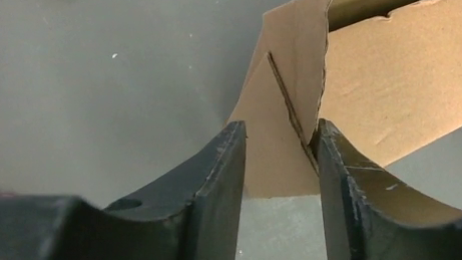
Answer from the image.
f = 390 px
**Question:** Fingertips to the box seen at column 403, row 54, what's the distance?
**Answer:** Estimated at 6.6 centimeters.

